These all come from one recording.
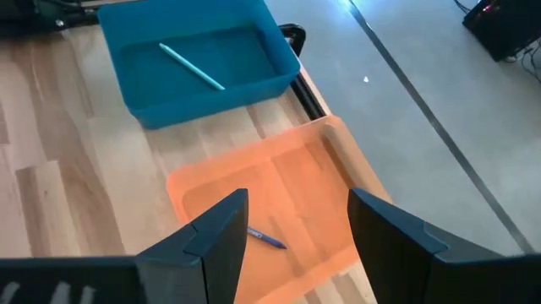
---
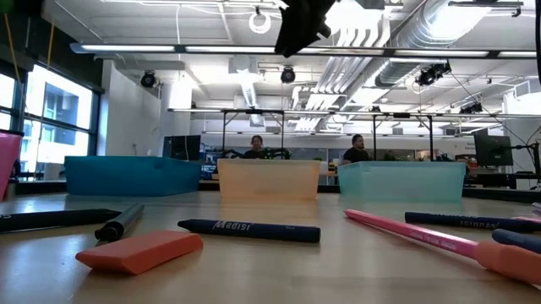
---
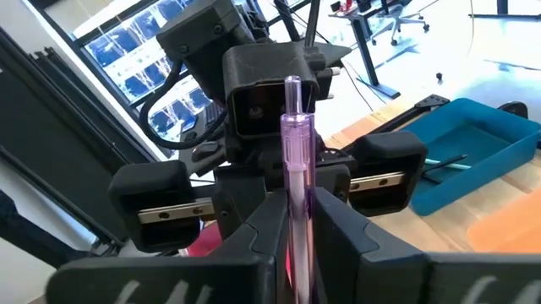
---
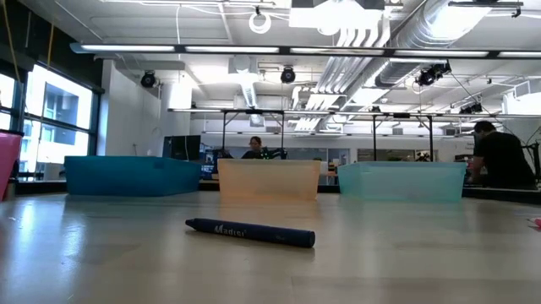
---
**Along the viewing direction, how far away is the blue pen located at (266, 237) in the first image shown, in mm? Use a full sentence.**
The blue pen located at (266, 237) in the first image shown sits 370 mm from the camera.

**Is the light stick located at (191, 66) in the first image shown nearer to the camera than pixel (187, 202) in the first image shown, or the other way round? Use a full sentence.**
Comparing how far pixel (187, 202) in the first image shown and the light stick located at (191, 66) in the first image shown are from the camera, the nearer is pixel (187, 202) in the first image shown.

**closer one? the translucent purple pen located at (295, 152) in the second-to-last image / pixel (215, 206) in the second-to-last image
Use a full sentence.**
Comparing the translucent purple pen located at (295, 152) in the second-to-last image and pixel (215, 206) in the second-to-last image, the smaller distance from the camera belongs to the translucent purple pen located at (295, 152) in the second-to-last image.

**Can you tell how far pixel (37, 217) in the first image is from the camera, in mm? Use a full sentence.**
Pixel (37, 217) in the first image lies at roughly 322 mm from the camera.

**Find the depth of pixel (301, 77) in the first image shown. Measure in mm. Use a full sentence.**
Measured from the camera, pixel (301, 77) in the first image shown is 482 mm away.

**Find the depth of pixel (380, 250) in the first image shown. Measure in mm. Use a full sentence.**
Pixel (380, 250) in the first image shown appears at a camera distance of 81 mm.

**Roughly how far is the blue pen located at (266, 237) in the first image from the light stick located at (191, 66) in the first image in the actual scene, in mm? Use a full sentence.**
A straight line from the blue pen located at (266, 237) in the first image to the light stick located at (191, 66) in the first image would be 297 mm long.

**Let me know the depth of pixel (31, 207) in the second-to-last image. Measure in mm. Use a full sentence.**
Looking through the camera, pixel (31, 207) in the second-to-last image is about 2441 mm away.

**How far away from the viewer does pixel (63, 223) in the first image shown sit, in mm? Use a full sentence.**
Pixel (63, 223) in the first image shown lies at roughly 326 mm from the camera.

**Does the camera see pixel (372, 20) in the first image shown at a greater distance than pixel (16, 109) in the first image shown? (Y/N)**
Y

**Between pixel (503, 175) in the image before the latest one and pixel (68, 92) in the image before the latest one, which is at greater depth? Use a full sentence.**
Of the pair pixel (503, 175) in the image before the latest one and pixel (68, 92) in the image before the latest one, the one farther out is pixel (68, 92) in the image before the latest one.

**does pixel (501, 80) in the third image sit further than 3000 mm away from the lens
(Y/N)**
N

